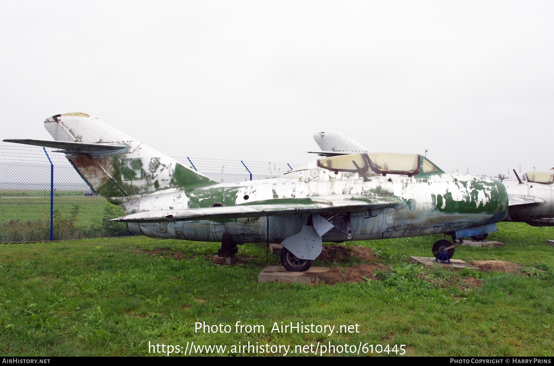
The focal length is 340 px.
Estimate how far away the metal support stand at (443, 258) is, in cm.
745.3
